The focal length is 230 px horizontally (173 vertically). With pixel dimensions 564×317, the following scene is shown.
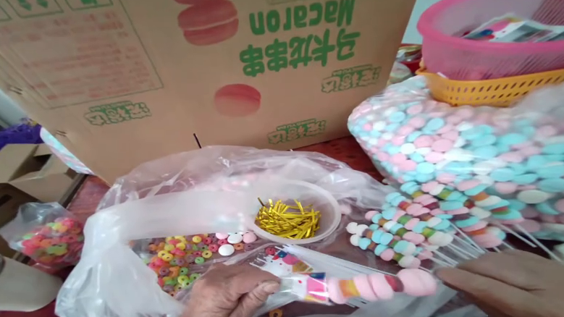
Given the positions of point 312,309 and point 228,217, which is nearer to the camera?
point 312,309

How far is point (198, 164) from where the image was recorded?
433 millimetres

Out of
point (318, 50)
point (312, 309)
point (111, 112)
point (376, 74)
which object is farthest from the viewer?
point (376, 74)

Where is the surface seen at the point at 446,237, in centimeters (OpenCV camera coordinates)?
(24.5, 15.9, 35.0)

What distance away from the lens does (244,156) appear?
44.1cm

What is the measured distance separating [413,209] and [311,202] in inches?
6.72

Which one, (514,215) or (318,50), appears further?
(318,50)

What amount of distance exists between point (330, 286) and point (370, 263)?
20.8 cm

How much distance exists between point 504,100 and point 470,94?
5.6 centimetres

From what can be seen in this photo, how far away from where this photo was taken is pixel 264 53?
46.7 cm

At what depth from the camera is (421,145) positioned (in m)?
0.443

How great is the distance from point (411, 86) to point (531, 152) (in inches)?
12.51

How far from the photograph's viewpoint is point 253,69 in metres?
0.476

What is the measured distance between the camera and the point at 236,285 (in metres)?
0.186

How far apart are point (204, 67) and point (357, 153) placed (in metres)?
0.442

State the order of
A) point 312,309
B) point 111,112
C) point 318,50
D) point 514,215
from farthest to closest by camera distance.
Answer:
point 318,50
point 111,112
point 514,215
point 312,309

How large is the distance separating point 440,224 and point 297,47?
1.530 ft

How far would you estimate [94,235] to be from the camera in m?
0.200

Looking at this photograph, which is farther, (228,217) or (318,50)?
(318,50)

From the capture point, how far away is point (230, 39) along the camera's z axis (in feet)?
1.400

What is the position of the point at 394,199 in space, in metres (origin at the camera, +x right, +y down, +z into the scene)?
(0.195, 0.099, 0.420)

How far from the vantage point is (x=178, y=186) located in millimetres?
397

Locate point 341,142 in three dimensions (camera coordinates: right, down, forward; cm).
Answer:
(16.0, -5.0, 69.3)
